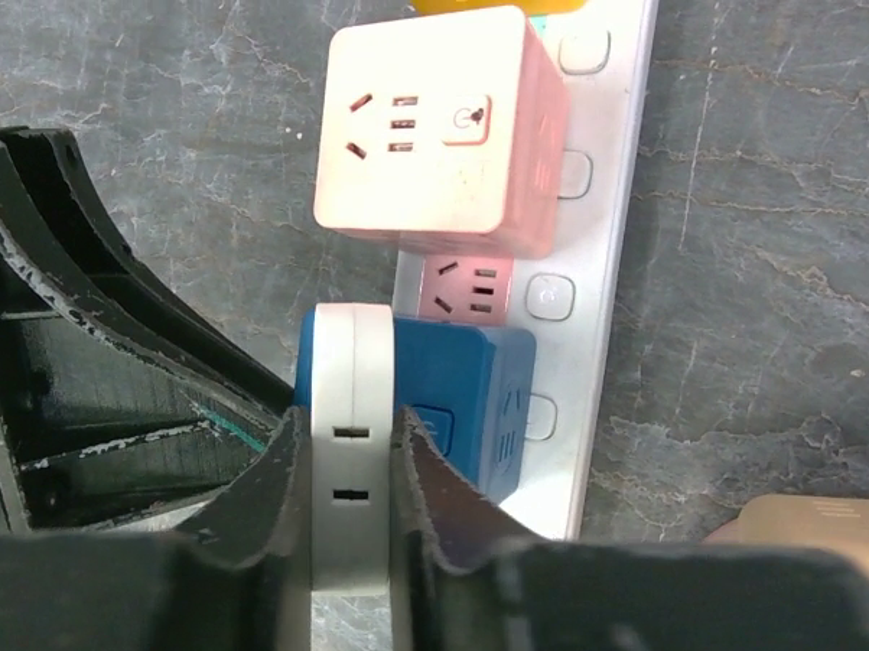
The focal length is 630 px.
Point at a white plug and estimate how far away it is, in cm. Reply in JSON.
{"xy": [351, 361], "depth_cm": 12.5}
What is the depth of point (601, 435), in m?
0.235
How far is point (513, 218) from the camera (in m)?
0.166
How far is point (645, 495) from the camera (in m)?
0.229
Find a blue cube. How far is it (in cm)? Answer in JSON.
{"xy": [466, 397], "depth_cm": 16.6}
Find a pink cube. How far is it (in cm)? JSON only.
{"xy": [430, 123], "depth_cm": 17.0}
